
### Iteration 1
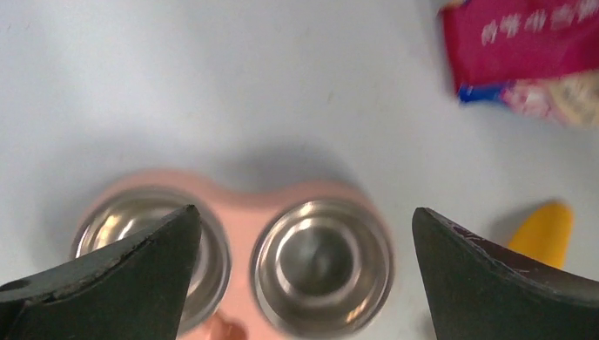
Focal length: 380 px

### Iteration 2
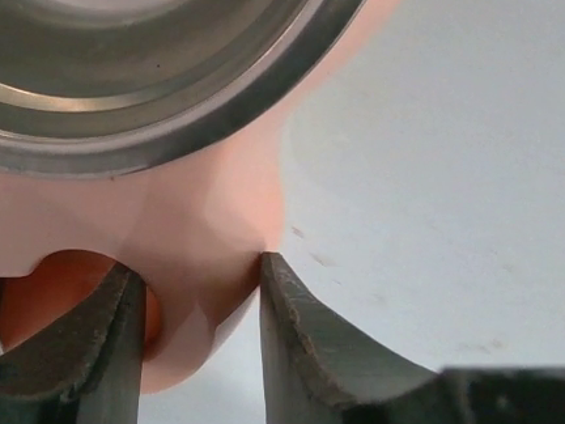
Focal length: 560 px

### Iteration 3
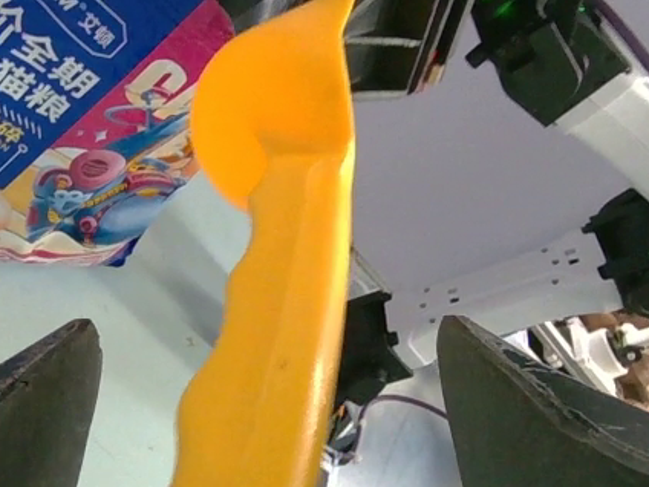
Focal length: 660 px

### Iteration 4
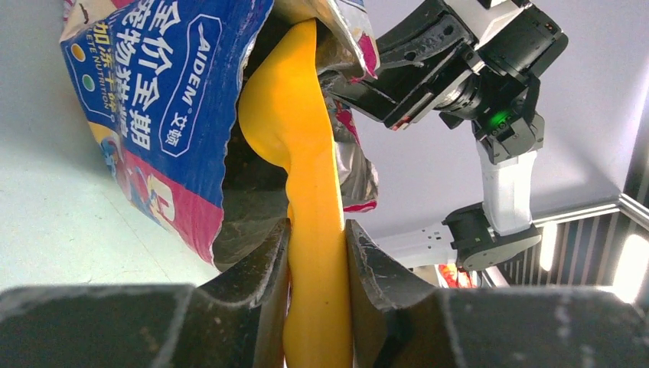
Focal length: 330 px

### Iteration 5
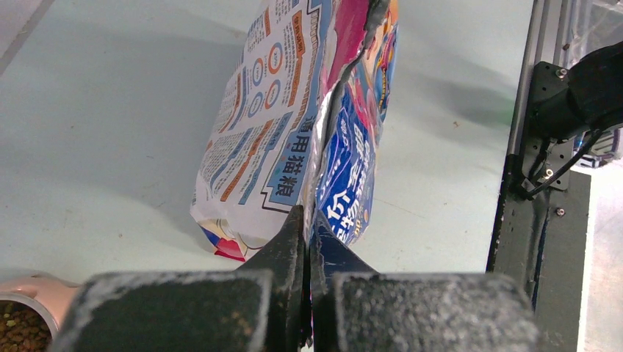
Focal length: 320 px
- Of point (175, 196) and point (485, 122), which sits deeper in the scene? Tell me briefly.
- Point (485, 122), it's more distant.
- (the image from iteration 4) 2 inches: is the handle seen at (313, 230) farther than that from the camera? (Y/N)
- Y
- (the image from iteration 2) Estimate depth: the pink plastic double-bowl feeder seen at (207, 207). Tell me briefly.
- Depth: 4.6 inches.
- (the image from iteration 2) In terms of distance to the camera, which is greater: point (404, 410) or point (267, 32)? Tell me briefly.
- Point (267, 32) is the more distant one.
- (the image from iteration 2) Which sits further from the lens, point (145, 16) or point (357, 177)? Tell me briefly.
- Point (357, 177) is further.
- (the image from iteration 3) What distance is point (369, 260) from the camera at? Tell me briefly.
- About 39.0 inches from the camera.
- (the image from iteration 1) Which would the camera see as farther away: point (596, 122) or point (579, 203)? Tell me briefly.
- Point (579, 203) is the more distant one.
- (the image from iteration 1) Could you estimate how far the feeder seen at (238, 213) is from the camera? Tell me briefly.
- The depth is 13.1 inches.
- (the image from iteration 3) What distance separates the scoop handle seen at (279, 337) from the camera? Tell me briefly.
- Roughly 4.4 inches from the viewpoint.
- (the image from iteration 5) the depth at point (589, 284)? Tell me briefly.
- Depth: 16.2 inches.
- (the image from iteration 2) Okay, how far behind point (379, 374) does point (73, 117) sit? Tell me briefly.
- That's about 1.4 inches.
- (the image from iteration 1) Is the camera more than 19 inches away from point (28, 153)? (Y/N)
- N
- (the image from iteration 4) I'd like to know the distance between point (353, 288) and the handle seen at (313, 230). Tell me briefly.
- approx 1.3 inches
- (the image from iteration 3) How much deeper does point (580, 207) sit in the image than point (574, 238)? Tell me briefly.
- That's about 12.1 inches.
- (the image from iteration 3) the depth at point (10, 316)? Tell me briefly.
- Around 19.2 inches.
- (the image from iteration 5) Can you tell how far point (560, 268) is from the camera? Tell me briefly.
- Its depth is about 16.2 inches.
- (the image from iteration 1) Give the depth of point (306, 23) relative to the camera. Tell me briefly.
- Maybe 15.3 inches.
